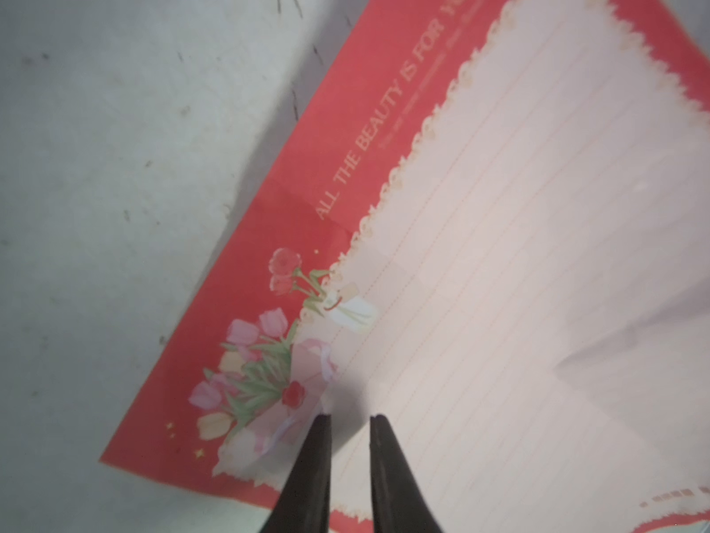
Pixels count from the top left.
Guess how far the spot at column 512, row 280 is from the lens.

4.0 in

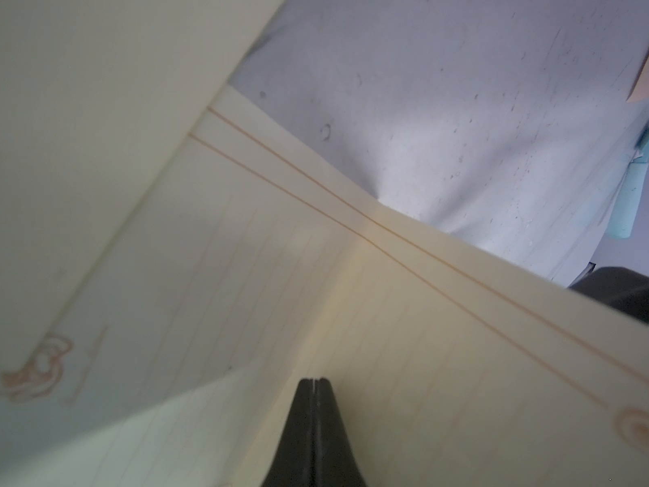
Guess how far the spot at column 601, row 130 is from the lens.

9.9 in

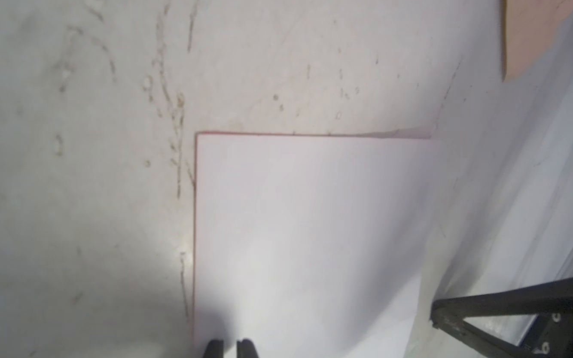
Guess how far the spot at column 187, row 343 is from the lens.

3.4 in

